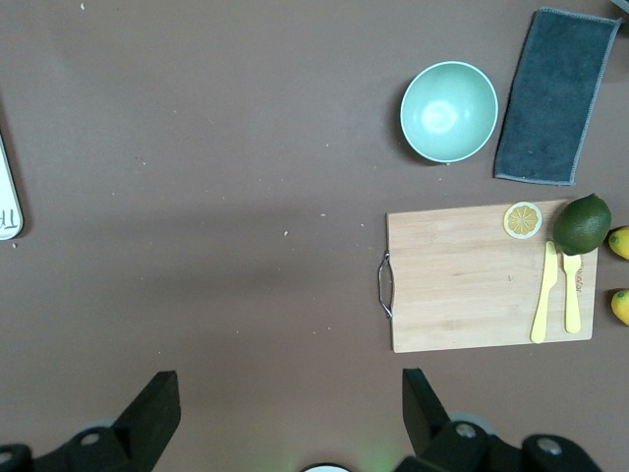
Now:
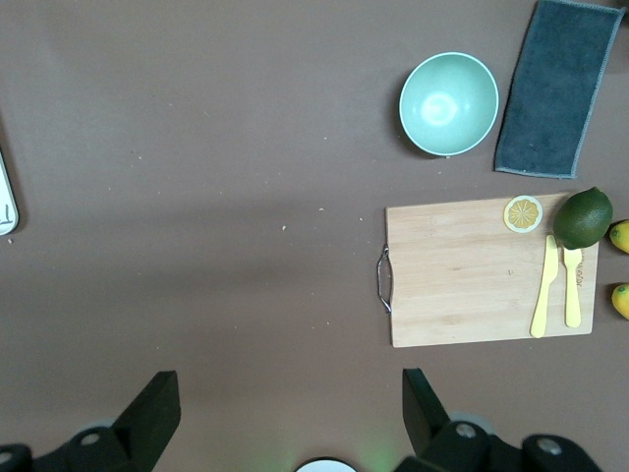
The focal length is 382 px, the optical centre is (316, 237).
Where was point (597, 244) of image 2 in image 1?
[596, 250]
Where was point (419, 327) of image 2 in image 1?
[419, 333]
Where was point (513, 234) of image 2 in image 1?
[513, 240]
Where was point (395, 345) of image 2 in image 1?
[396, 350]
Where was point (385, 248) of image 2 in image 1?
[386, 253]
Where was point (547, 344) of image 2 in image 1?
[547, 350]
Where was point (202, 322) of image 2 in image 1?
[204, 326]
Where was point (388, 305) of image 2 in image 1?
[389, 310]
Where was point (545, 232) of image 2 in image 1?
[545, 238]
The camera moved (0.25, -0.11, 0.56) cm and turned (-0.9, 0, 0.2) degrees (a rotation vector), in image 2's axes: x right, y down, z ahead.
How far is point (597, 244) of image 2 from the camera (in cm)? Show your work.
Match in image 1: (596, 250)
Lens distortion: small
Corrected for the turn = (596, 250) rotated by (0.9, 0, -0.2) degrees = (596, 243)
Parallax in x = 596 - 597 = -1 px, too small to triangulate
Estimated depth ≈ 59.0 cm
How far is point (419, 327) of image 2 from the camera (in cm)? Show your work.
Match in image 1: (419, 333)
Lens distortion: small
Corrected for the turn = (419, 333) rotated by (0.9, 0, -0.2) degrees = (419, 326)
Parallax in y = 326 - 327 = -1 px, too small to triangulate
Estimated depth ≈ 62.8 cm
